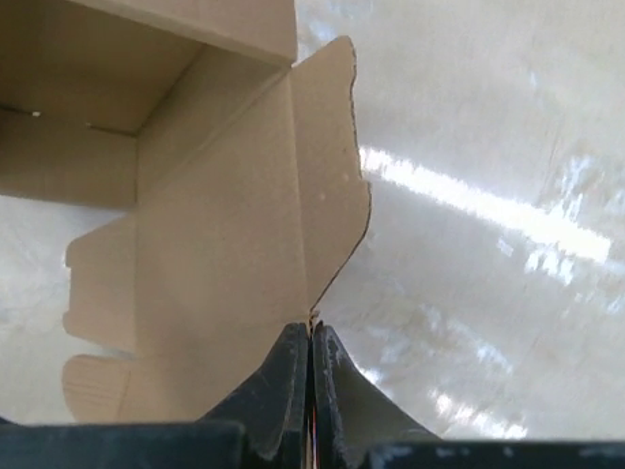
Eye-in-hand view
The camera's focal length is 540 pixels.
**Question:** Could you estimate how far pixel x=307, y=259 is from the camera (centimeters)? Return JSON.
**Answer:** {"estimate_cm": 16.9}

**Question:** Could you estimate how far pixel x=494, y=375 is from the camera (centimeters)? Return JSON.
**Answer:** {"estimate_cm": 32.4}

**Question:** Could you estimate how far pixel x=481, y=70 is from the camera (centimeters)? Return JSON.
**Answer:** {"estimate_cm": 32.2}

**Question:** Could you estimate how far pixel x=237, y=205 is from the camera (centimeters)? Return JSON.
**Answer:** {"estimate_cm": 21.2}

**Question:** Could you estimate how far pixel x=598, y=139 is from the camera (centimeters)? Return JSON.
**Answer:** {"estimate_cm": 31.6}

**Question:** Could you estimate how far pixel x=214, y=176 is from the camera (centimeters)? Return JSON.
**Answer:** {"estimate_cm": 23.0}

